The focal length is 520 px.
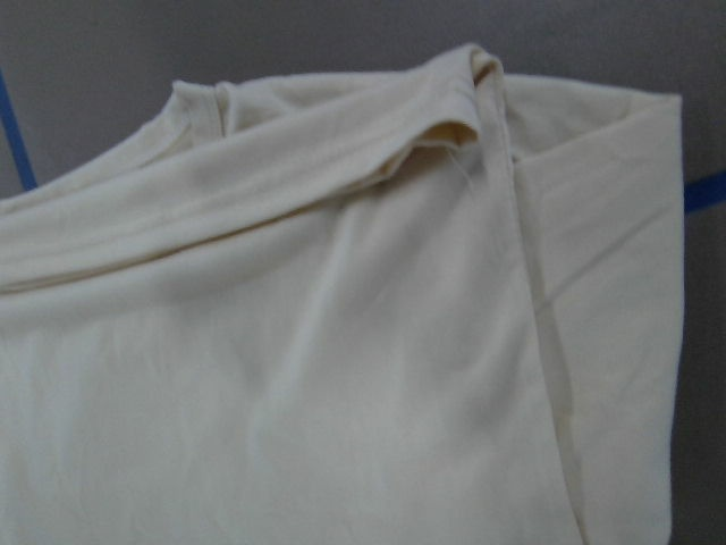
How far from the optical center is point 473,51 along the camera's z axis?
0.200m

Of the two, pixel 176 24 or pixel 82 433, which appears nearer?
pixel 176 24

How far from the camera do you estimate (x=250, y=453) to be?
9.42 inches

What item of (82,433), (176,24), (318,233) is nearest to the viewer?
(318,233)

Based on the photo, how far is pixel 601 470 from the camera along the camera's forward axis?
0.640 ft

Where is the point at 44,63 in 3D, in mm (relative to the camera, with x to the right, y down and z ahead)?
(-168, -109, 274)

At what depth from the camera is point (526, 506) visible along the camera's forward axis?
0.204 meters

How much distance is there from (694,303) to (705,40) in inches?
3.57

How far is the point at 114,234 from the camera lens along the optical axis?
0.262 m

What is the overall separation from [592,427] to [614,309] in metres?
0.045

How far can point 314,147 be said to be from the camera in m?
0.221

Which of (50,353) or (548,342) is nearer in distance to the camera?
(548,342)

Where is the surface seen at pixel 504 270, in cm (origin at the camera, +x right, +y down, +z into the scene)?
(5.4, 0.0, 20.3)

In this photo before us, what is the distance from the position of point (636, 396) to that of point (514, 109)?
11.5 centimetres

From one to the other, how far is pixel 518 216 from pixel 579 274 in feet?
0.101

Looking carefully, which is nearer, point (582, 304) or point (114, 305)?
point (582, 304)

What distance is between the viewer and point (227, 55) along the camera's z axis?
23.9 cm

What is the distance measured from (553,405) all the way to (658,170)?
93 millimetres

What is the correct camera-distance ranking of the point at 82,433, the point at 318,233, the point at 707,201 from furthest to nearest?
the point at 82,433 → the point at 318,233 → the point at 707,201

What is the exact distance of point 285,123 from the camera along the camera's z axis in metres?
0.226

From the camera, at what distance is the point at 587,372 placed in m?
0.195

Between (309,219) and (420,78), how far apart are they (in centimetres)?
7.3

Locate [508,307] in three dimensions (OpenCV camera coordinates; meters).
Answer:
(0.056, 0.014, 0.203)
